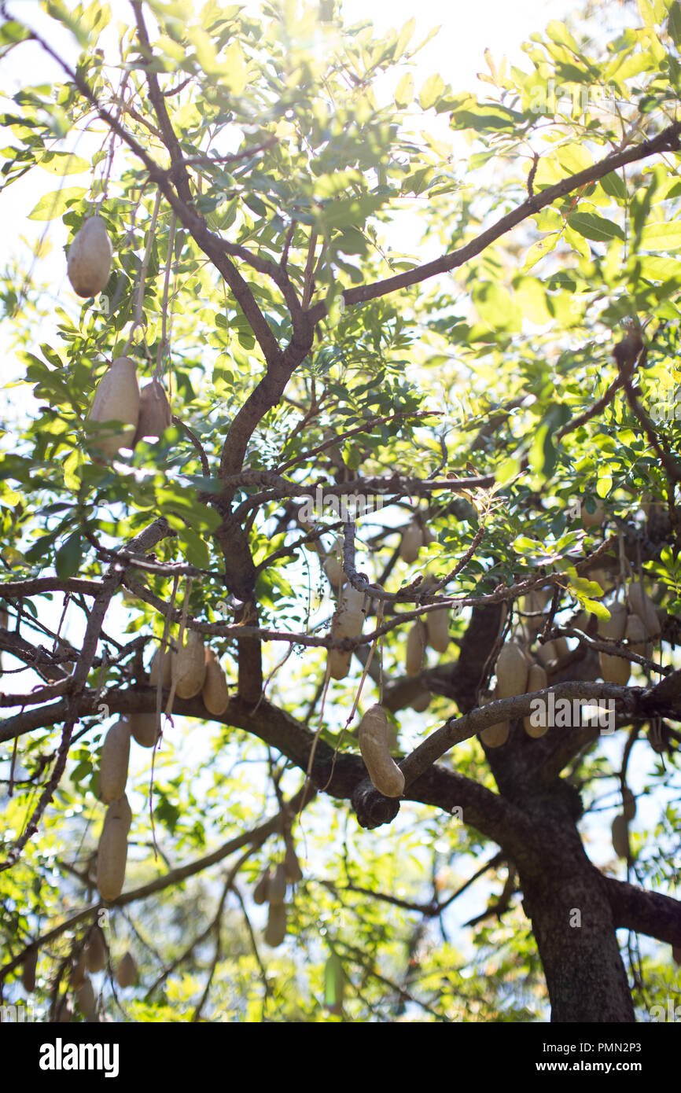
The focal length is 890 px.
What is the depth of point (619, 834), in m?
2.820
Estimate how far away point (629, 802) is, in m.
2.791
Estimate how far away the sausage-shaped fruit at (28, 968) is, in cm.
255.9
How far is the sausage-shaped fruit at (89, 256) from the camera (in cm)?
126.3
